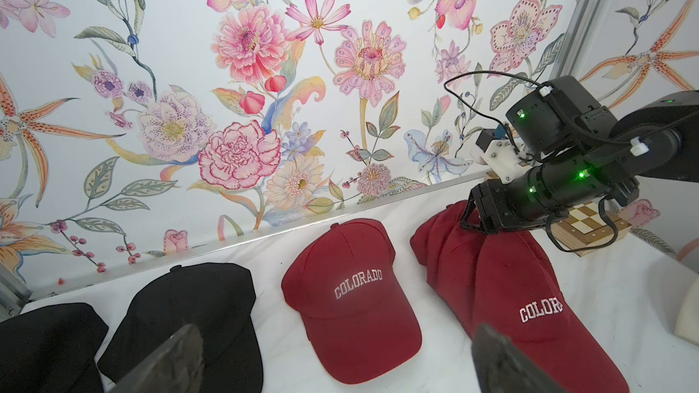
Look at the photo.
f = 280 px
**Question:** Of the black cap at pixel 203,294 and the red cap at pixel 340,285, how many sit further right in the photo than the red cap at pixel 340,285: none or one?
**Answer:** none

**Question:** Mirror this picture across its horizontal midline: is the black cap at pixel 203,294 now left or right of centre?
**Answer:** left

